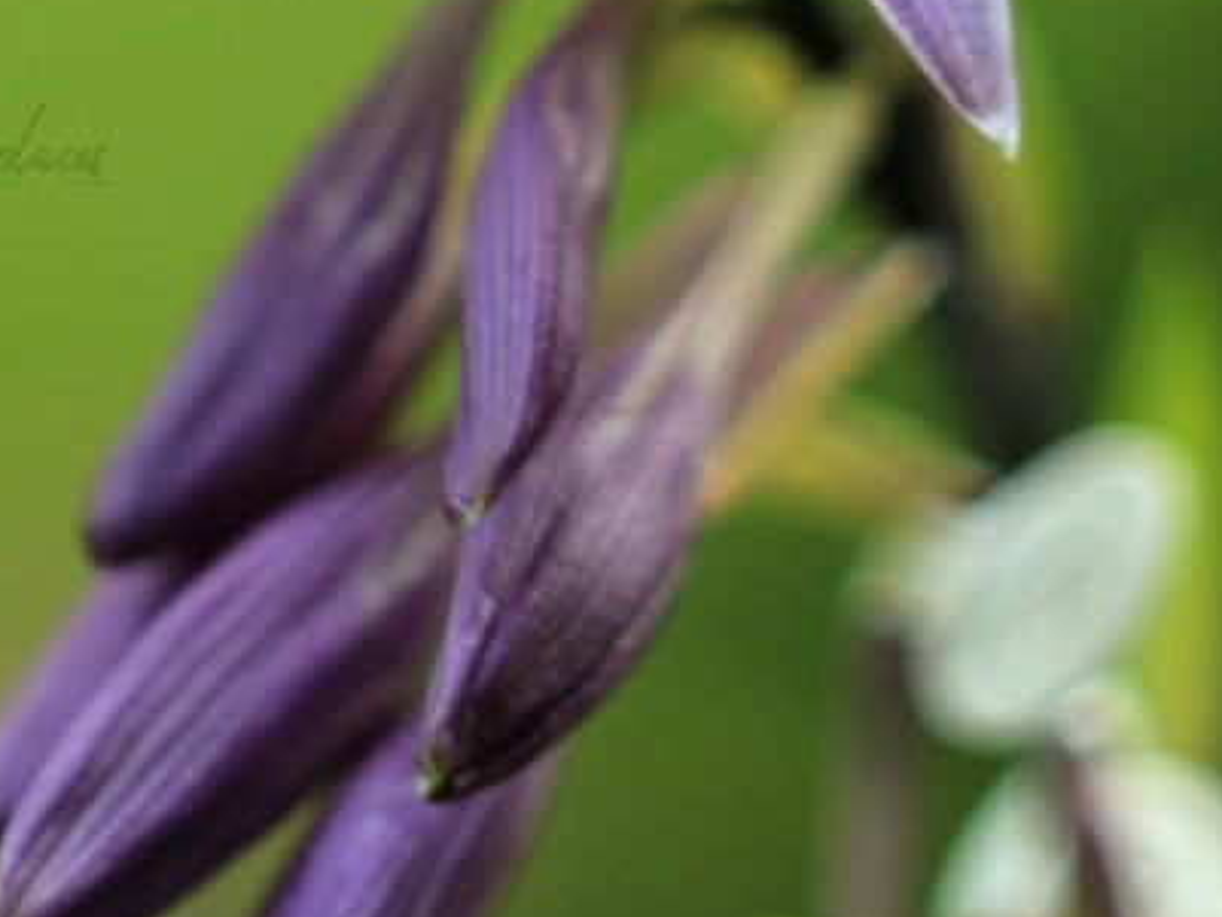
Camera distance of the elongated purple bud at (620, 492)?
[A] 5.2 centimeters [B] 1.2 centimeters [C] 2.5 centimeters [D] 10.7 centimeters
Answer: D
